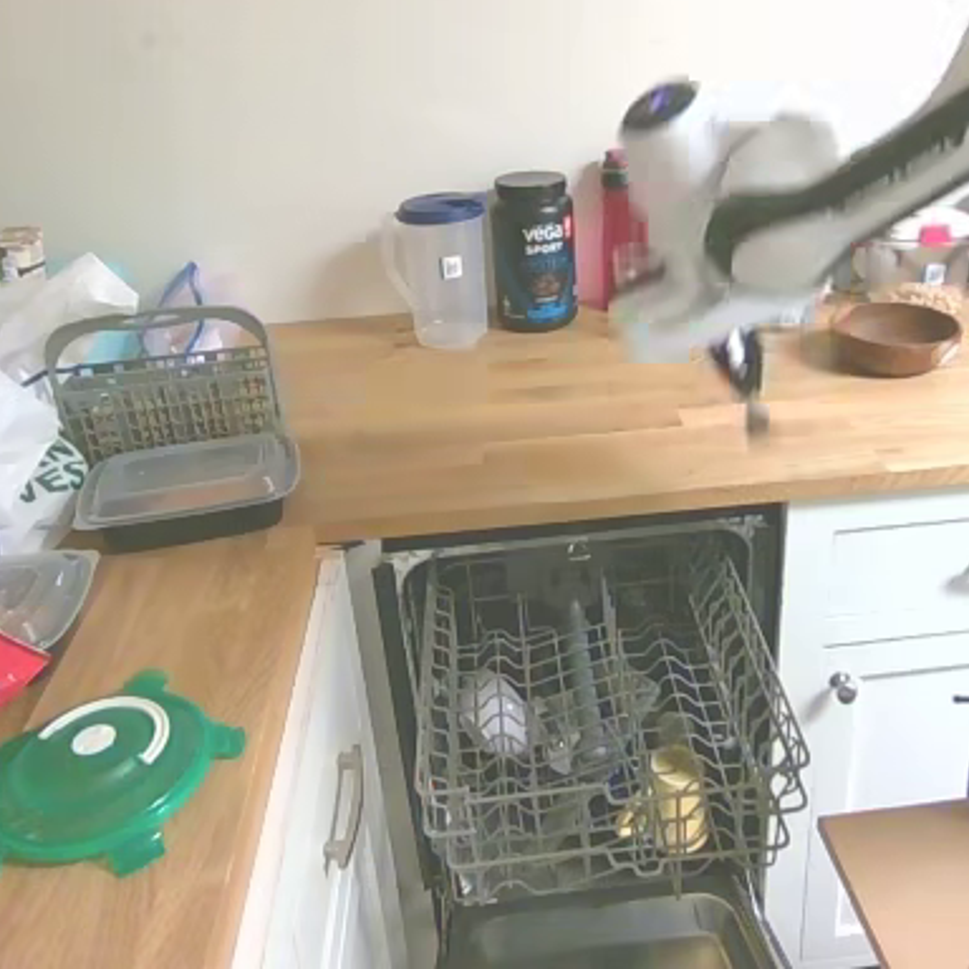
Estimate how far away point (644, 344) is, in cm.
95.1
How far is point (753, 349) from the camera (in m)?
0.989
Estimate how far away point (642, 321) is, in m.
0.932
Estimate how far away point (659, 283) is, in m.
0.926
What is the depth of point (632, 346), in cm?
95.0
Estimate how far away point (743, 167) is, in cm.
77.3
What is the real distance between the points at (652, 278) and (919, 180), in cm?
28.6
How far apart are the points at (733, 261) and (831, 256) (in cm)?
7.0
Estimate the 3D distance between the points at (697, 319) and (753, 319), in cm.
5.6
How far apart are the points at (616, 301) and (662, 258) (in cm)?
6.6
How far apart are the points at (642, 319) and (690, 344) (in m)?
0.062
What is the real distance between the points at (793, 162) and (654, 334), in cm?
24.0
